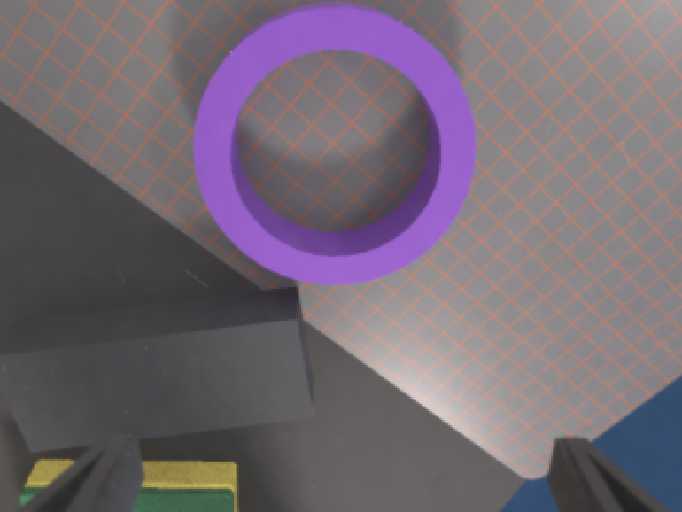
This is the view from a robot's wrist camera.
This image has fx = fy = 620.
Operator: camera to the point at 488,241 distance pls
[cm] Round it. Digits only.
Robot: 27
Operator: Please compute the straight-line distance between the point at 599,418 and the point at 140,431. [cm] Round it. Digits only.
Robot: 23
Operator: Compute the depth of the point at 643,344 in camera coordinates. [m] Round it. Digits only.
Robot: 0.30
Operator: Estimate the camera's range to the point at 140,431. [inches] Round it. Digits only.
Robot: 11
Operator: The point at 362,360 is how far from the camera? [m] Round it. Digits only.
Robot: 0.29
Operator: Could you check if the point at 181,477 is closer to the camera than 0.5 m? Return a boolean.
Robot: True
